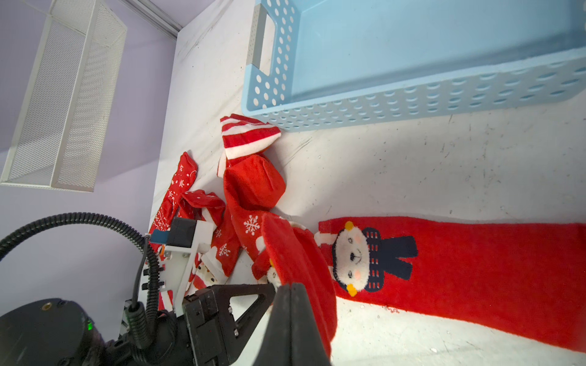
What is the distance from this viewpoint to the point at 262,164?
10.88 inches

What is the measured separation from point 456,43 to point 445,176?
126mm

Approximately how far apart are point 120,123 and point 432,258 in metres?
0.660

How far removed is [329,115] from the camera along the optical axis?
0.224 meters

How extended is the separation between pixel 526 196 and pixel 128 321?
0.330 meters

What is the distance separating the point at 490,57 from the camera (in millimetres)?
191

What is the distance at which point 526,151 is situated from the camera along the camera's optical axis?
169 millimetres

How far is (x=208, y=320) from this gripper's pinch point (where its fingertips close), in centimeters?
14.5

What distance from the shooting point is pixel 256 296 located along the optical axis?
0.869 ft

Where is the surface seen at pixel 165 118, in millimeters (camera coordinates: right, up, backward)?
(-341, 155, -568)

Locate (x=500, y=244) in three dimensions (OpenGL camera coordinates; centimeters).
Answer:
(17.0, -4.9, -16.5)

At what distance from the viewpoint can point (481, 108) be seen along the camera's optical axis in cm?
18.3

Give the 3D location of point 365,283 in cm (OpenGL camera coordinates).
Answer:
(7.8, -10.0, -21.1)

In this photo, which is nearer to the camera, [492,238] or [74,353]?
[74,353]

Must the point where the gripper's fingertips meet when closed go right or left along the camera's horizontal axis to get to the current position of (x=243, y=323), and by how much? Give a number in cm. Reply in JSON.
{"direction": "left", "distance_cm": 4.9}

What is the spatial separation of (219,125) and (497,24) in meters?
0.406

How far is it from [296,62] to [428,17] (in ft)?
0.558

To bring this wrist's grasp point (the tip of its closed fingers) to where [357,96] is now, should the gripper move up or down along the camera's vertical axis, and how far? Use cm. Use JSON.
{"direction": "up", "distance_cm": 11.8}

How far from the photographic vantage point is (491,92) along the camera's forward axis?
0.156 meters

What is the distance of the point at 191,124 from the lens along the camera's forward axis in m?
0.483

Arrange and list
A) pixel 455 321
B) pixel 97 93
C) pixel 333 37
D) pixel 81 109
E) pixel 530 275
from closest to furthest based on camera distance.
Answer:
1. pixel 530 275
2. pixel 455 321
3. pixel 333 37
4. pixel 81 109
5. pixel 97 93

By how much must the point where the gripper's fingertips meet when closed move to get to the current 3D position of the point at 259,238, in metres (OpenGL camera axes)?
(-0.041, -0.024, -0.182)

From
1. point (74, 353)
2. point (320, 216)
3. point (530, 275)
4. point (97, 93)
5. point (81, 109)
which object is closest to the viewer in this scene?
point (74, 353)

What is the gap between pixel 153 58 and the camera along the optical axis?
0.575 metres

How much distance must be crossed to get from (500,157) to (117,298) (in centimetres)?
74.2

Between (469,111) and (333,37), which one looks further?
(333,37)

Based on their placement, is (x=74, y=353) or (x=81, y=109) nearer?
(x=74, y=353)
